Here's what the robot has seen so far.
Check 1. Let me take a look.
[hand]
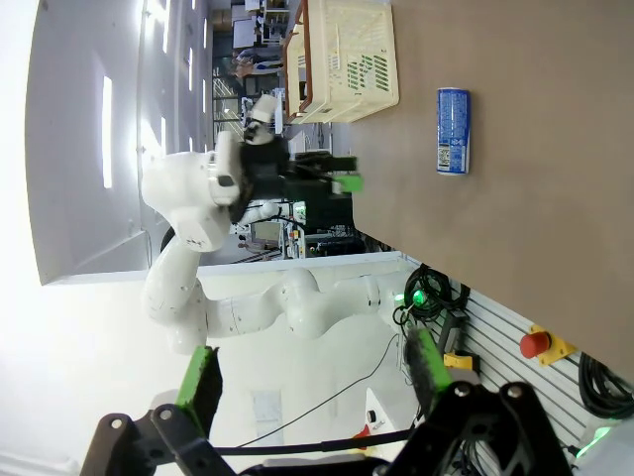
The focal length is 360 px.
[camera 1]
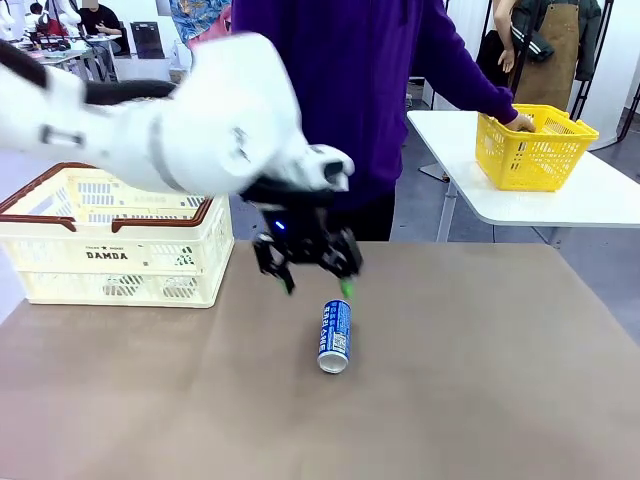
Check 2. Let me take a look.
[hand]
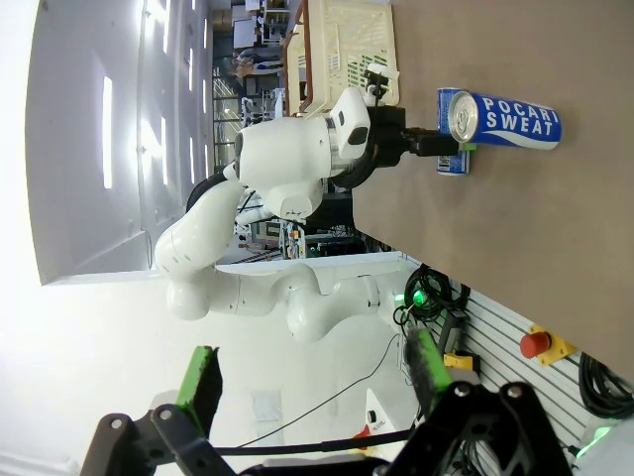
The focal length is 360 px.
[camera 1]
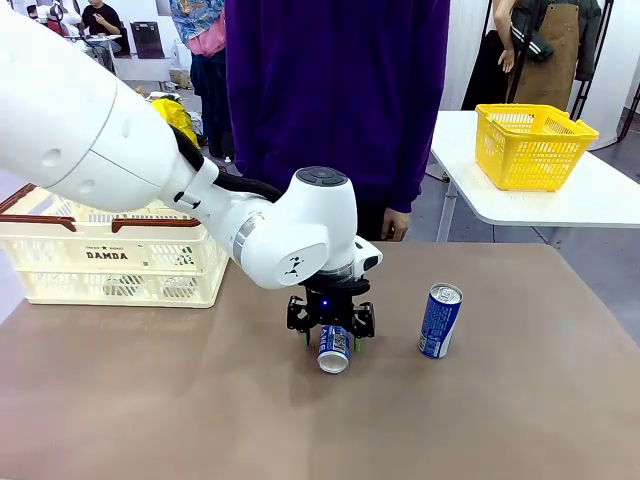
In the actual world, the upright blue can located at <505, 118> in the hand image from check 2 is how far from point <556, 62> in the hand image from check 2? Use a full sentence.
A straight line from the upright blue can located at <505, 118> in the hand image from check 2 to point <556, 62> in the hand image from check 2 would be 11.9 centimeters long.
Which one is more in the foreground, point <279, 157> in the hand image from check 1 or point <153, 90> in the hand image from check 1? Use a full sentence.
Point <279, 157> in the hand image from check 1 and point <153, 90> in the hand image from check 1 differ in depth, and the closer of them is point <279, 157> in the hand image from check 1.
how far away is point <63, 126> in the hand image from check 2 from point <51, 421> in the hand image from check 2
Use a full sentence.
The Euclidean distance from point <51, 421> in the hand image from check 2 to point <63, 126> in the hand image from check 2 measures 215.2 centimeters.
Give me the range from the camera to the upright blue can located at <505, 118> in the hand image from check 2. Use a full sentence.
The distance between the lens and the upright blue can located at <505, 118> in the hand image from check 2 is 30.4 centimeters.
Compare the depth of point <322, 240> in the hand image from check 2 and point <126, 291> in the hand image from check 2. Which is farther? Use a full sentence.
Looking at point <322, 240> in the hand image from check 2 and point <126, 291> in the hand image from check 2, the one further back is point <322, 240> in the hand image from check 2.
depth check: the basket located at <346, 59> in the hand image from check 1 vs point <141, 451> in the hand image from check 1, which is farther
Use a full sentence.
Comparing how far the basket located at <346, 59> in the hand image from check 1 and point <141, 451> in the hand image from check 1 are from the camera, the farther is the basket located at <346, 59> in the hand image from check 1.
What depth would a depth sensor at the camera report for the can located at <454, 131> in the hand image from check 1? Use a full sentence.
The estimated depth of the can located at <454, 131> in the hand image from check 1 from the camera is 48.6 centimeters.
